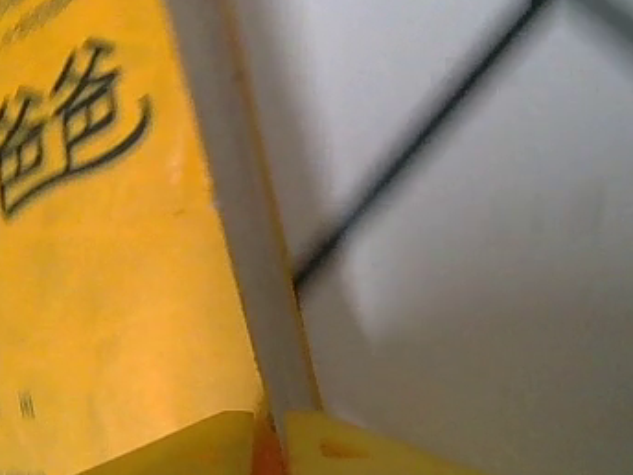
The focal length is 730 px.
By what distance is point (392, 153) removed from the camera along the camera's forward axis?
3.76 inches

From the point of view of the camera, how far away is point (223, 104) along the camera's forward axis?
96mm

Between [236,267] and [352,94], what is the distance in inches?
1.10

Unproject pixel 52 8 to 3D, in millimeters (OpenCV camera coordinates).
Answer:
(-36, -31, 94)

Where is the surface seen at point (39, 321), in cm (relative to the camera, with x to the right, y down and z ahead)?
(-4.1, 1.2, 10.6)

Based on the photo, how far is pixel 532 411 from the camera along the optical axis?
0.09 m

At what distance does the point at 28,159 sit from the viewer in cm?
10.1

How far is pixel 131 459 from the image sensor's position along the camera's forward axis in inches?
3.03

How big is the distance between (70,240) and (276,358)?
0.03m

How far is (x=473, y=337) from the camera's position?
0.312 feet

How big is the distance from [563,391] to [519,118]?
0.108ft

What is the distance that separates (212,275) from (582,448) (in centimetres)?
4.9

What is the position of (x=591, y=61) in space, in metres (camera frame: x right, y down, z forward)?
(0.031, -0.020, 0.083)

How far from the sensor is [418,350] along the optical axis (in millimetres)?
99

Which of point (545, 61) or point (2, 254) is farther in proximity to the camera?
point (2, 254)

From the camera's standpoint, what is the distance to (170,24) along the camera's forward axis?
8.7cm

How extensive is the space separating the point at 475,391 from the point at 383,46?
4.6 cm

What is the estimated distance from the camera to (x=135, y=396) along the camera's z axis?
9.9 cm

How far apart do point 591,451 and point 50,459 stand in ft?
0.25
